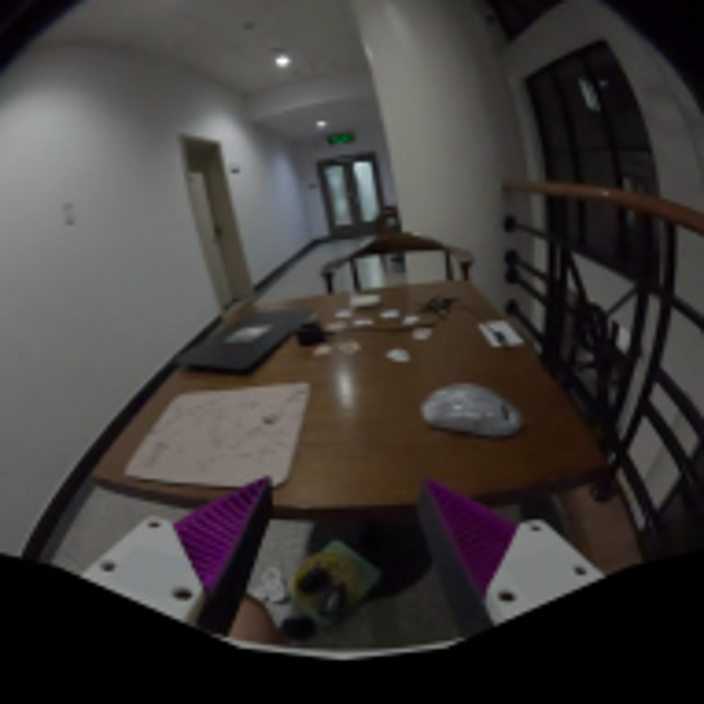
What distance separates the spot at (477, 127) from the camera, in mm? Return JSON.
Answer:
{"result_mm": 1271}
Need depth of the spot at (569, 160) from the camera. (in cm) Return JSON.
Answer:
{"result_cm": 364.3}
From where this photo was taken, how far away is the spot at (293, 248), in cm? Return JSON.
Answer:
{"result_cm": 585.9}
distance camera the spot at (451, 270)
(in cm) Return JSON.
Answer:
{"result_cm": 149.3}
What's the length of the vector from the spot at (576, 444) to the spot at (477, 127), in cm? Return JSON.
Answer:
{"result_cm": 165.9}
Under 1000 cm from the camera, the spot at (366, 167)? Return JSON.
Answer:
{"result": true}
